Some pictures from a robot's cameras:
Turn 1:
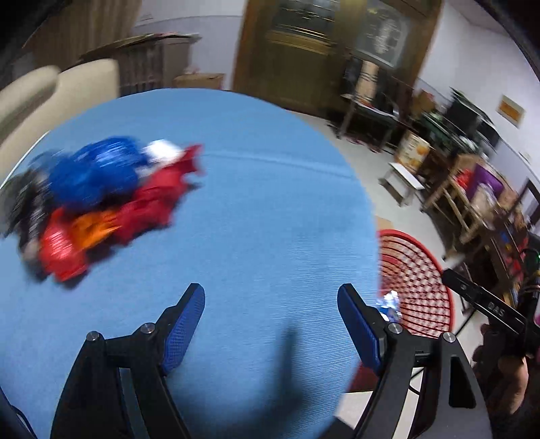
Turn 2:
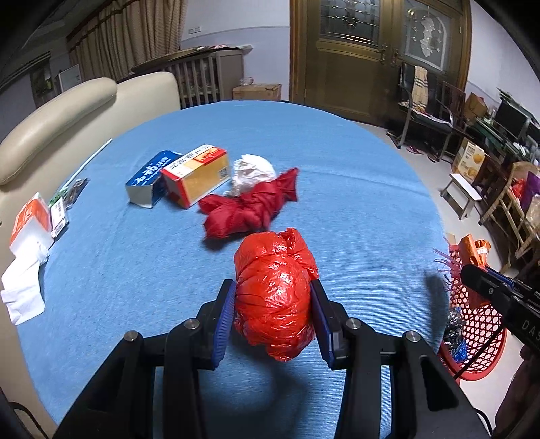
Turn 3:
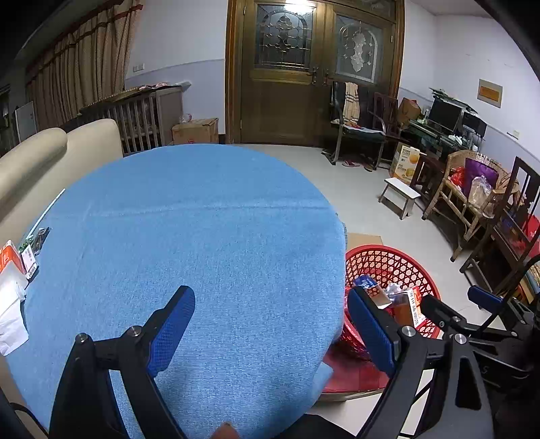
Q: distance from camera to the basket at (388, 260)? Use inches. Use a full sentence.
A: The camera sees the basket at (388, 260) at a depth of 15.7 inches.
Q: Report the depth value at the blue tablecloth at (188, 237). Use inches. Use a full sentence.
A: The blue tablecloth at (188, 237) is at a depth of 12.3 inches.
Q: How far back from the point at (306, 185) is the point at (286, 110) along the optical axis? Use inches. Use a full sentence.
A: The additional distance from the camera to the point at (286, 110), beyond the point at (306, 185), is 72.3 inches.
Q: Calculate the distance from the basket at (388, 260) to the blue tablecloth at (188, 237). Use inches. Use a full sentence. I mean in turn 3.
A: The distance separating the basket at (388, 260) and the blue tablecloth at (188, 237) is roughly 15.8 inches.
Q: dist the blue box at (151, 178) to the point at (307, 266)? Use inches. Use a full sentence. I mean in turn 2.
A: Between the blue box at (151, 178) and the point at (307, 266), the distance is 9.2 inches.
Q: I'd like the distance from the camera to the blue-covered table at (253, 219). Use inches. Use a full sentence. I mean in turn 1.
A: The distance from the camera to the blue-covered table at (253, 219) is 8.6 inches.
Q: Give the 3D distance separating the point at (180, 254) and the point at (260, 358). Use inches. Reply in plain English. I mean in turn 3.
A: Straight-line distance, the point at (180, 254) to the point at (260, 358): 7.2 inches.
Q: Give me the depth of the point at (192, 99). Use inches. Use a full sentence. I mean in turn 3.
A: Measured from the camera, the point at (192, 99) is 80.8 inches away.
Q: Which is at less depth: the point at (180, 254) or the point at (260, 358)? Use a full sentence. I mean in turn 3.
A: For the point at (180, 254) versus the point at (260, 358), closer to the camera is the point at (260, 358).
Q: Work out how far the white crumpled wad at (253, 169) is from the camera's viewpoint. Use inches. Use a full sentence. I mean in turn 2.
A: The white crumpled wad at (253, 169) sits 9.3 inches from the camera.
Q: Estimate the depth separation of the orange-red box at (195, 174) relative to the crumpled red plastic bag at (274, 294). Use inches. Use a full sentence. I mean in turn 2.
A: Taking the crumpled red plastic bag at (274, 294) as the reference, the orange-red box at (195, 174) is farther away by 5.3 inches.
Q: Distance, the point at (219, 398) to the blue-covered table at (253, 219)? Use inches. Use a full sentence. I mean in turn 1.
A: distance from the point at (219, 398) to the blue-covered table at (253, 219) is roughly 6.7 inches
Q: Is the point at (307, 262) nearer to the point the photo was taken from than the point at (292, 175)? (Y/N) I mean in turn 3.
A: Y
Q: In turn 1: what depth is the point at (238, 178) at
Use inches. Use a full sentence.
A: The scene depth at the point at (238, 178) is 10.1 inches.
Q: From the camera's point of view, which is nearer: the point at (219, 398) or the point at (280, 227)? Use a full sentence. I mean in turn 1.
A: Between the point at (219, 398) and the point at (280, 227), the lens is nearest to the point at (219, 398).
